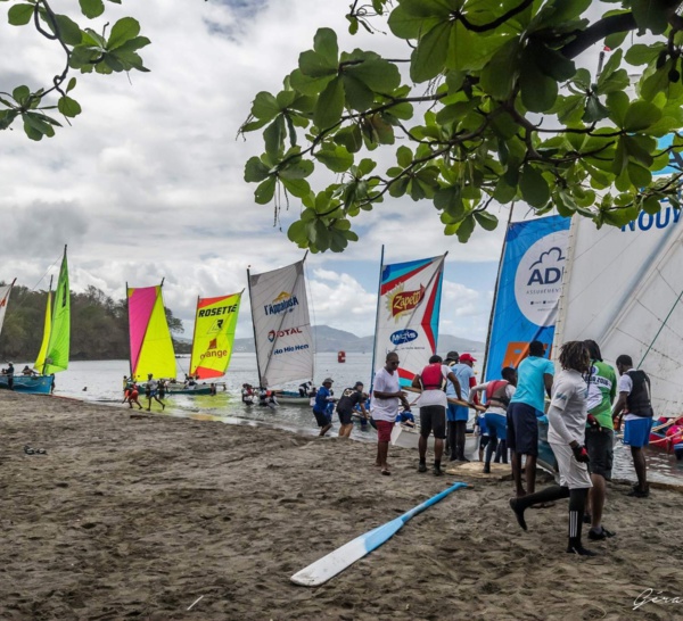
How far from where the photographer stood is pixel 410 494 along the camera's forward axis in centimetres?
621

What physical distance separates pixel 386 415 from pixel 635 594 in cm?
440

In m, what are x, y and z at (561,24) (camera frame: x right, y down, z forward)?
(0.51, -0.66, 1.31)

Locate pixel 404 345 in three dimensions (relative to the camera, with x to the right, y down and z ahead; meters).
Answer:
(2.00, 1.10, 18.02)

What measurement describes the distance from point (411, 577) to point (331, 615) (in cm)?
79

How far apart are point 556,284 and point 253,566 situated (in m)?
9.33

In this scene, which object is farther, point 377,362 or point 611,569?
point 377,362

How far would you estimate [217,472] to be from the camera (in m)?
7.50

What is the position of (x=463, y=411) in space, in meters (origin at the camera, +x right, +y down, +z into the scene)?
(1.86, 1.53, 8.66)

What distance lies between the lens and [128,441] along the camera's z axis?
10.4m

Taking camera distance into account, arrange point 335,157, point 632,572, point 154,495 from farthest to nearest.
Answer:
point 154,495 → point 632,572 → point 335,157

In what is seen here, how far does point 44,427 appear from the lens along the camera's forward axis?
12633 mm

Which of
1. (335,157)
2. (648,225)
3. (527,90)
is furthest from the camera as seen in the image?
(648,225)

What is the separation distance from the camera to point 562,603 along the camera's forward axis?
3277 millimetres

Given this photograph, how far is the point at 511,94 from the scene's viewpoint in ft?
5.07

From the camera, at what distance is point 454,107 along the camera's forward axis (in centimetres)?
164

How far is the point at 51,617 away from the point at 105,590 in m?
0.42

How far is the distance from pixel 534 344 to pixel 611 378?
0.89 m

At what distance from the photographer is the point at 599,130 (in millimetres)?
1873

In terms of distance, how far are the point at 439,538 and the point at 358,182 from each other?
3470 mm

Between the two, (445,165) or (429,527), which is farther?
(429,527)

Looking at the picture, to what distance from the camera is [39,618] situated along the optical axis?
3082 mm
